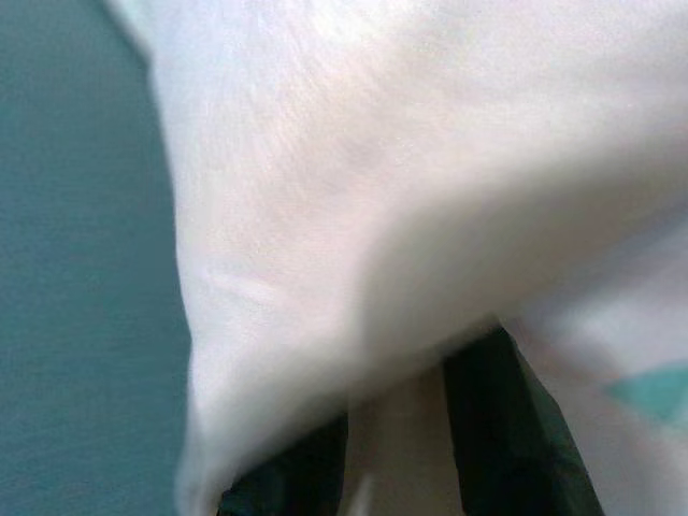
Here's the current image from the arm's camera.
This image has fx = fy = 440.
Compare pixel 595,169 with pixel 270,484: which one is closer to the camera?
pixel 270,484
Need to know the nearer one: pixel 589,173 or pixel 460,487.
pixel 460,487
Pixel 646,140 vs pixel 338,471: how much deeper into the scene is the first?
2.9 centimeters
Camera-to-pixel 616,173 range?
9.7 centimeters
